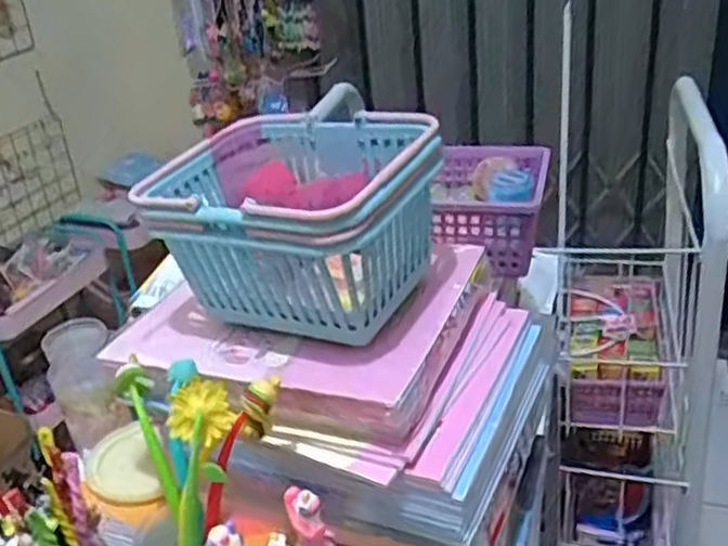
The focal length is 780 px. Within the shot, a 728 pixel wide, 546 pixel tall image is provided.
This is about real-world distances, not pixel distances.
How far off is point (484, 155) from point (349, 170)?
194mm

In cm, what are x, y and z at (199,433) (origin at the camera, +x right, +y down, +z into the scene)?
(-8.4, 8.2, 40.0)

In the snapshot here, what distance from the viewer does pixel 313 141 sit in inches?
19.91

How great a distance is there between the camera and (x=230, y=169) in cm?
50.9

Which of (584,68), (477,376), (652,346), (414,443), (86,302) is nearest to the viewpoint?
(414,443)

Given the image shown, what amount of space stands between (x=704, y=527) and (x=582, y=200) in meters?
0.98

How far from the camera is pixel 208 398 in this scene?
1.315 ft

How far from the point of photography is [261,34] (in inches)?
62.31

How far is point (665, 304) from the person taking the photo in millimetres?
1124

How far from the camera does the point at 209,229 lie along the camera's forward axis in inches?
16.72

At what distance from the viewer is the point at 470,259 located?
1.658ft

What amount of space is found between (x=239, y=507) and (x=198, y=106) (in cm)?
134.8

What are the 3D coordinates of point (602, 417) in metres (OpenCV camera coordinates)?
(0.289, 0.175, 0.942)

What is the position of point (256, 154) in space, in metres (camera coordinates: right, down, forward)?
(-0.071, -0.078, 0.514)

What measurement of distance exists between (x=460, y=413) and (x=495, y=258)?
0.564ft

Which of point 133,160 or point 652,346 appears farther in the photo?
point 133,160

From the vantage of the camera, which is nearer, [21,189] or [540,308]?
[540,308]

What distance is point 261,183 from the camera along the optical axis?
1.577 feet

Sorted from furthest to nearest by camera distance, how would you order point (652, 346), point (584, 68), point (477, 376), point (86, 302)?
point (86, 302), point (584, 68), point (652, 346), point (477, 376)

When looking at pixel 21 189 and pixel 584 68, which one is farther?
pixel 21 189

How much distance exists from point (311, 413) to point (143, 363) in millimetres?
114

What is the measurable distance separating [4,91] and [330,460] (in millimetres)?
1725

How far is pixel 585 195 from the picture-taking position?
7.739 feet
